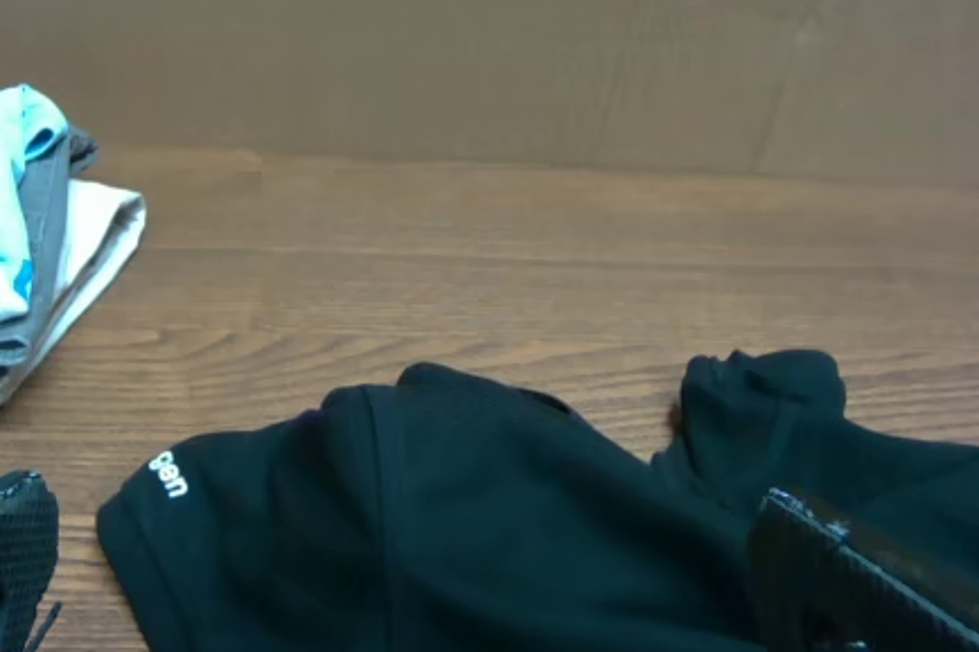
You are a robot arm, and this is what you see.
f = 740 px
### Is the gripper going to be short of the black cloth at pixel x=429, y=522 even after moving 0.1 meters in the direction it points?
Nope.

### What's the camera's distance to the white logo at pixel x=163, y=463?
Seen from the camera, the white logo at pixel x=163, y=463 lies at a depth of 0.28 meters.

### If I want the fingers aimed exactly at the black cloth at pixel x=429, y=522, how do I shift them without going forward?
The alignment correction needed for the black cloth at pixel x=429, y=522 in the end effector's frame is 0.01 meters to the right and 0.09 meters down.

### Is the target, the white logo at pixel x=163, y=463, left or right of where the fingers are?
For alignment with the white logo at pixel x=163, y=463, the direction of travel is left.

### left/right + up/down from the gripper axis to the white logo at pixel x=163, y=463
In the tool frame, pointing the fingers straight at the white logo at pixel x=163, y=463 calls for a shift of 0.09 meters to the left and 0.12 meters down.

